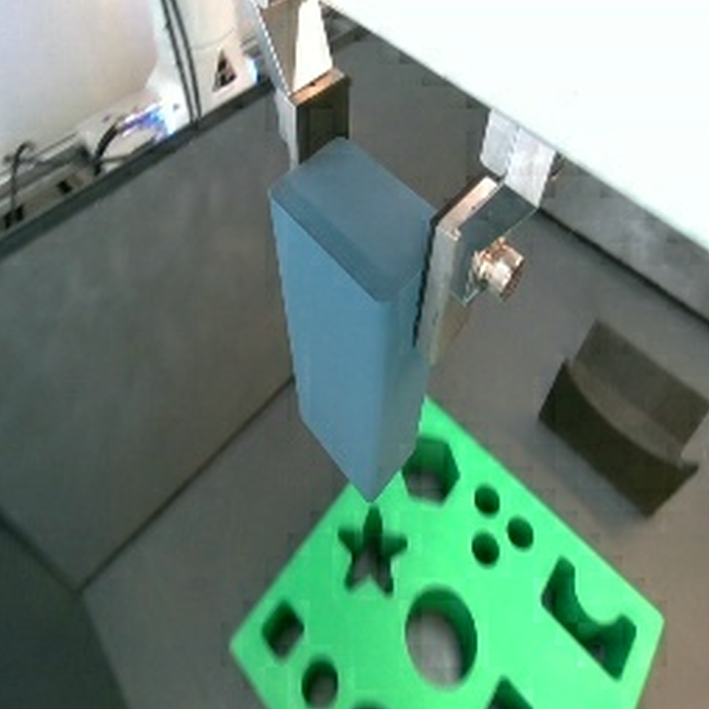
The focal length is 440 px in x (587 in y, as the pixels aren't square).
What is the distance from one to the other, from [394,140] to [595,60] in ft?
1.670

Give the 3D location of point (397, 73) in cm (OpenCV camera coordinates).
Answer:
(5.3, -26.1, 54.1)

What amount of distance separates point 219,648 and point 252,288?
0.836ft

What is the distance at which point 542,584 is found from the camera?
336 mm

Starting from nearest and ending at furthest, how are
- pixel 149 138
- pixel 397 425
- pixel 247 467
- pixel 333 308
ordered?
pixel 333 308 → pixel 397 425 → pixel 247 467 → pixel 149 138

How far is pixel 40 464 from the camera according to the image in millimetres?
362

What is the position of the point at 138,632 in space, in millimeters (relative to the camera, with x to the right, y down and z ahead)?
(-184, 178, 365)

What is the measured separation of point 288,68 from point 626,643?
37.6 centimetres

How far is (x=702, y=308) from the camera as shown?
51.8 cm

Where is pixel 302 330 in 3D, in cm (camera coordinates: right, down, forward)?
(-2.0, -0.7, 17.1)

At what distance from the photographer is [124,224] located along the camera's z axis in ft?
1.284

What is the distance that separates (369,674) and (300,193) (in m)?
0.269

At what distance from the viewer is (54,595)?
0.349 m

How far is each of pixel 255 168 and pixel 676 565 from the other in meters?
0.488

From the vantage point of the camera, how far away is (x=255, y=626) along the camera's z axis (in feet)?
1.057

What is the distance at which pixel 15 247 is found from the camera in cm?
35.2

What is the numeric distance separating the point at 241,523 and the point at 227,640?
7.7 centimetres

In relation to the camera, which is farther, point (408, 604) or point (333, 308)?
point (408, 604)

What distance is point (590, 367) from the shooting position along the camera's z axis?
0.483 metres

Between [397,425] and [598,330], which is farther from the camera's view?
[598,330]

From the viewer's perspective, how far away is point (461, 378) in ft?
1.601

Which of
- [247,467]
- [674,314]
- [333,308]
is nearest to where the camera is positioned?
[333,308]

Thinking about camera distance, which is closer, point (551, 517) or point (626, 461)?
point (551, 517)
